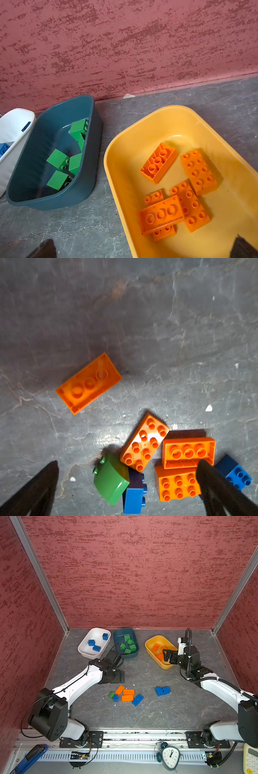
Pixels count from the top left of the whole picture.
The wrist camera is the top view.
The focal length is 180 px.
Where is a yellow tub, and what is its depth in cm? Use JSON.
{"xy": [113, 172], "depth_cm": 28.7}
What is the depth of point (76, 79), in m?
0.502
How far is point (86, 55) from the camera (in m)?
0.436
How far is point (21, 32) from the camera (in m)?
0.417
